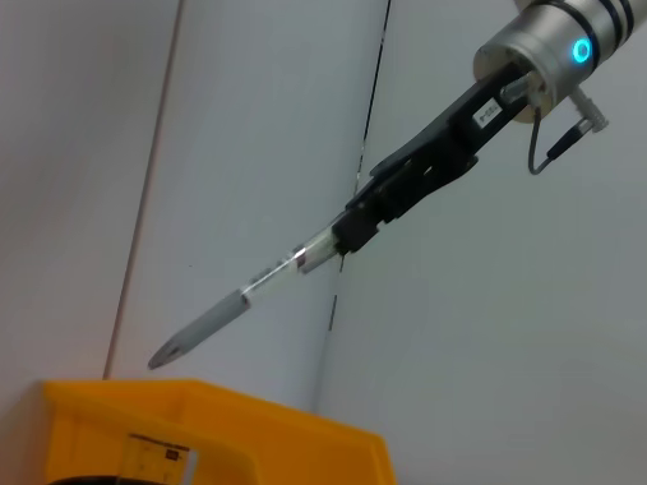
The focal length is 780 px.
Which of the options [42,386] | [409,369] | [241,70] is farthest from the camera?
[409,369]

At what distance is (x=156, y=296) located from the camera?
2.019ft

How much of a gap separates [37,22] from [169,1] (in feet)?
0.405

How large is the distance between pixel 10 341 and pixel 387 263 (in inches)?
19.91

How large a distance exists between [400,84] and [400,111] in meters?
0.033

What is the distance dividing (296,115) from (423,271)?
251 millimetres

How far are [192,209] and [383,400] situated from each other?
1.275ft

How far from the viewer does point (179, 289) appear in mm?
641

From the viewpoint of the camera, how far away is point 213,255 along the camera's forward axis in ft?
2.226

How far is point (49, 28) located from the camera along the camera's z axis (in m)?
0.480

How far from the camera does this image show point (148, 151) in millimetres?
578

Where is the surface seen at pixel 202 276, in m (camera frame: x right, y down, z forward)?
(-0.104, 0.029, 0.669)

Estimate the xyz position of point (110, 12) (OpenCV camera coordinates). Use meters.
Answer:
(-0.142, -0.154, 0.521)

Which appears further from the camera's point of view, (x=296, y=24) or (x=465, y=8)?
(x=465, y=8)

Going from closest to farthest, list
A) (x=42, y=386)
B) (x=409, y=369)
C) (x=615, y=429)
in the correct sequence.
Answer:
1. (x=42, y=386)
2. (x=615, y=429)
3. (x=409, y=369)

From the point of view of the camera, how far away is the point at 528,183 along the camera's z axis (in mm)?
857

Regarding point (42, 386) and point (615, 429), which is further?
point (615, 429)

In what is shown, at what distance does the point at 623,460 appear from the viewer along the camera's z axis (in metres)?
0.789

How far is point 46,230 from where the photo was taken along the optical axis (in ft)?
1.660

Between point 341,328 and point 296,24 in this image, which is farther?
point 341,328

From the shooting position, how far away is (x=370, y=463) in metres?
0.531

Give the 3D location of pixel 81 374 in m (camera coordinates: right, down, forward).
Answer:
(-0.170, 0.093, 0.557)

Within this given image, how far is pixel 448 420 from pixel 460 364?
6.4 cm
